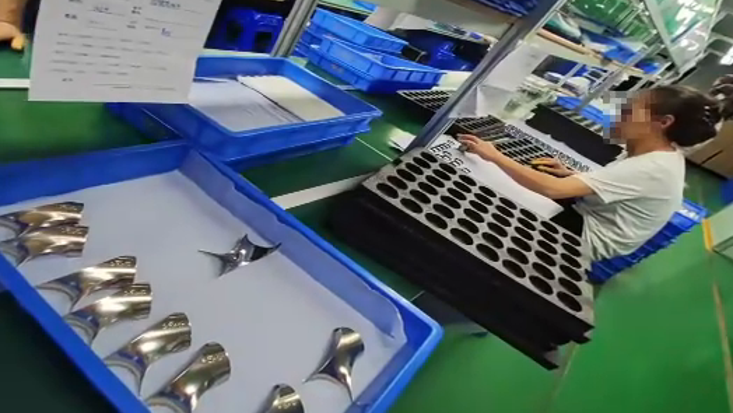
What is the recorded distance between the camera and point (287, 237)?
0.659 m

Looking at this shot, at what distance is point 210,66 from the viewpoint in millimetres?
1057

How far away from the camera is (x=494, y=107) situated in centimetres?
107.3

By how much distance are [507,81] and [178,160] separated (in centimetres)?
69.4

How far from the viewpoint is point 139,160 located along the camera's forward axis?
0.669m

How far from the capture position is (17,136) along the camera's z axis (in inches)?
28.55

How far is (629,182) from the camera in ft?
4.732

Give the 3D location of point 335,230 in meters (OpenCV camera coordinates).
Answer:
(-0.062, 0.052, 0.779)

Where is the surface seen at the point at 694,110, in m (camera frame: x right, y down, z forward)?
(0.912, -0.370, 1.387)

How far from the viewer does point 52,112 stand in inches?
30.23

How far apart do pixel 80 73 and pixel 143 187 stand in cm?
36.1

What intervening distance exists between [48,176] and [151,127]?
253mm

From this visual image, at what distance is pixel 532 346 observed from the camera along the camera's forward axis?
80.7cm

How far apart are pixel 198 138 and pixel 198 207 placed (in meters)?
0.175

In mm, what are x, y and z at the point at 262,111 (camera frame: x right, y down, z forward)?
(-246, -293, 990)

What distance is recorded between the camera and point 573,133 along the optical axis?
2.352 m
